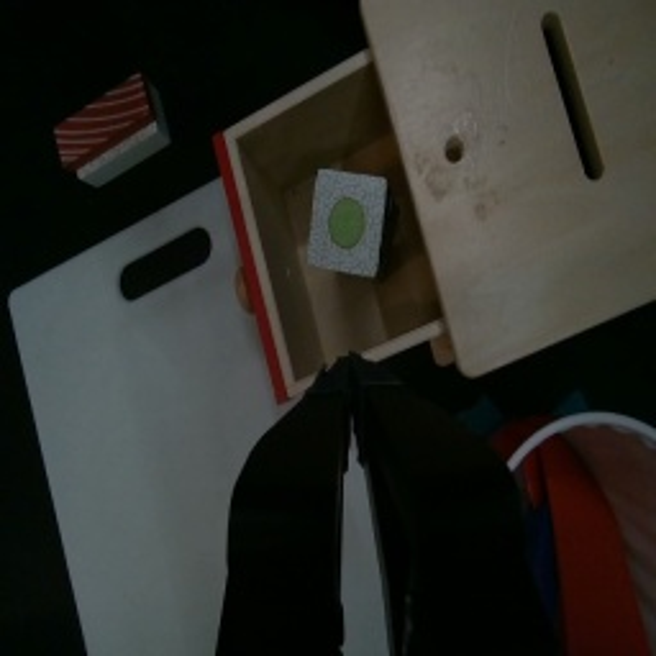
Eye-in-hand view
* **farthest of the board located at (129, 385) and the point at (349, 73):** The board located at (129, 385).
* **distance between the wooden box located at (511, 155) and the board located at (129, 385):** 29.6cm.
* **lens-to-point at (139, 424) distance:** 31.8cm.
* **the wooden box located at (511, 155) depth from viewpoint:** 17.7cm.
